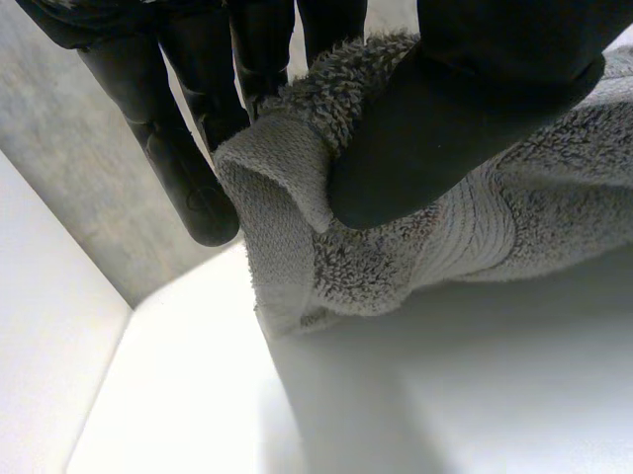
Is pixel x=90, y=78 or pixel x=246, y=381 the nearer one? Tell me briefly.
It looks like pixel x=246, y=381 is nearer.
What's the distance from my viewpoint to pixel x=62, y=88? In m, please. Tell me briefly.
Close to 0.566 m.
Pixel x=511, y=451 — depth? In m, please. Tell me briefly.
About 0.188 m from the camera.
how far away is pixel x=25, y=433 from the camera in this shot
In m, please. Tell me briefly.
0.351 m.
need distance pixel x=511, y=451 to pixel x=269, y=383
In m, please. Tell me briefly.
~0.193 m
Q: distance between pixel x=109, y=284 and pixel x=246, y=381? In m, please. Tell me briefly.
Estimated: 0.407 m.
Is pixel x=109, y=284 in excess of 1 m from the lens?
no
